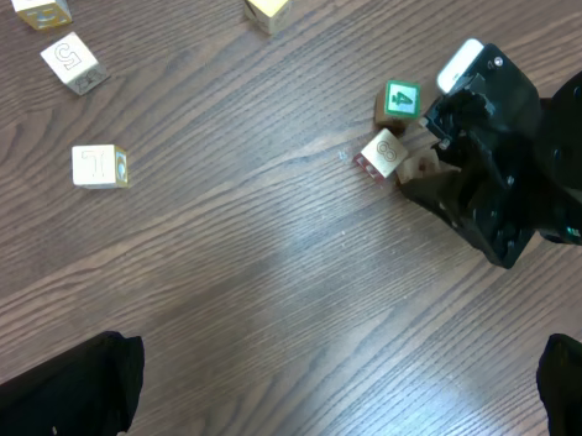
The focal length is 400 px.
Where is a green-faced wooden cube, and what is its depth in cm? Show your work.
Location: (399, 96)
Opposite edges: (396, 126), (399, 80)
Span in the image = √((399 - 396)² + (126 - 80)²) = 46 px
Actual span ≈ 3.8 cm
Depth = focal length · actual span / span in the image = 400 · 3.8 / 46 = 33.0 cm
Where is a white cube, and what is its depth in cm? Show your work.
Location: (69, 58)
Opposite edges: (59, 78), (89, 52)
Span in the image = √((89 - 59)² + (78 - 52)²) = 40 px
Actual span ≈ 3.0 cm
Depth = focal length · actual span / span in the image = 400 · 3.0 / 40 = 30.0 cm
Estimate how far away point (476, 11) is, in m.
0.383
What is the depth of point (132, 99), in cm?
33.7
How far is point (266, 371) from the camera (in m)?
0.339
